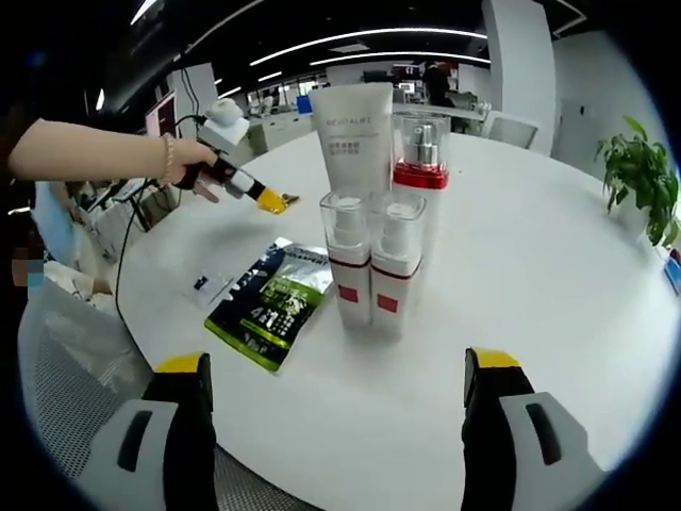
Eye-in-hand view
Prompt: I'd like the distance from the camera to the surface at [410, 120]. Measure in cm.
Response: 12.1 cm

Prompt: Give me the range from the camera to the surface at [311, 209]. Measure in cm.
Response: 38.2 cm

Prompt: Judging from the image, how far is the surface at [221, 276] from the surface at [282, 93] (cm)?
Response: 507.9 cm

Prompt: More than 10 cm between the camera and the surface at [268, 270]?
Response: yes

